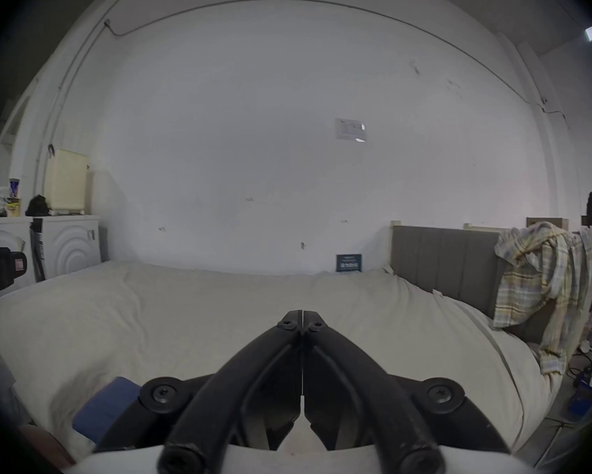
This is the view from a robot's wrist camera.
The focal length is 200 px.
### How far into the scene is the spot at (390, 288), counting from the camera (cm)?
~86.7 centimeters

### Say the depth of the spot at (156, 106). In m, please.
~1.102 meters

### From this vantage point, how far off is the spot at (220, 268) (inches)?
~48.9 inches

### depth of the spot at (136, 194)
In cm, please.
~116.5 centimeters

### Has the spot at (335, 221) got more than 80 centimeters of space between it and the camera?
yes

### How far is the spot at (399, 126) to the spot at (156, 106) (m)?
~1.930 meters

